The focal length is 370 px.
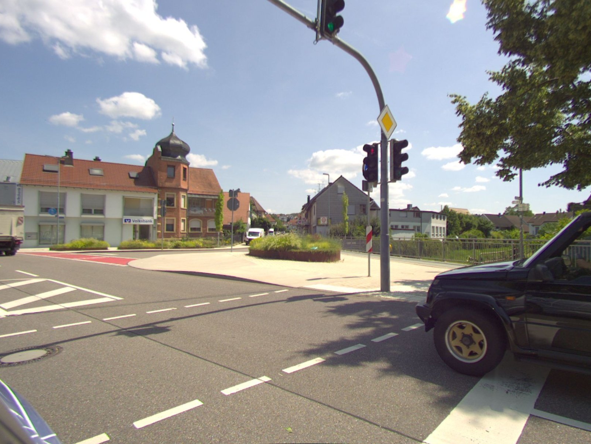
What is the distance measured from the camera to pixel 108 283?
1066cm

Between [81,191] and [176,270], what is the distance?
30.8 meters

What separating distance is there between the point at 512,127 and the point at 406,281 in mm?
4584

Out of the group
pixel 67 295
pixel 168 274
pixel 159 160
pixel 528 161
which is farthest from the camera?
pixel 159 160

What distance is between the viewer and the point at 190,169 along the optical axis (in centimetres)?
5244

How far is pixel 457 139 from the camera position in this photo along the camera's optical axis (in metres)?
10.8

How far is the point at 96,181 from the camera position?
4024 centimetres

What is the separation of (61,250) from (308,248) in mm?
23799

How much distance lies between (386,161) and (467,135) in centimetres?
390

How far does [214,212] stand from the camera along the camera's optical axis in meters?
47.7

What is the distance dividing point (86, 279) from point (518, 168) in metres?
13.8

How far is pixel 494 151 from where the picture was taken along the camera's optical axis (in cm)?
1013

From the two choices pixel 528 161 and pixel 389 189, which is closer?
pixel 389 189

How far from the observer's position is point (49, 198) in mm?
37362

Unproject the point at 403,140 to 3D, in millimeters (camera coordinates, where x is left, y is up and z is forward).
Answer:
(-2401, 1743, 8067)

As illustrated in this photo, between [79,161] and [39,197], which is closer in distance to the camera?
[39,197]

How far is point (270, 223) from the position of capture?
7499 cm

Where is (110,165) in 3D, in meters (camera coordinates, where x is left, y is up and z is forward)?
(21.65, 6.48, 44.22)

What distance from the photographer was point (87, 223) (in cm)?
3921

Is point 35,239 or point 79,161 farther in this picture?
point 79,161

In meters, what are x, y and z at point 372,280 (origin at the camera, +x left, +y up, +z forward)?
(-2.20, -1.62, 10.47)

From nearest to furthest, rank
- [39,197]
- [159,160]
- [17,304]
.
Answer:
[17,304] → [39,197] → [159,160]

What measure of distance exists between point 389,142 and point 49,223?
3930 centimetres
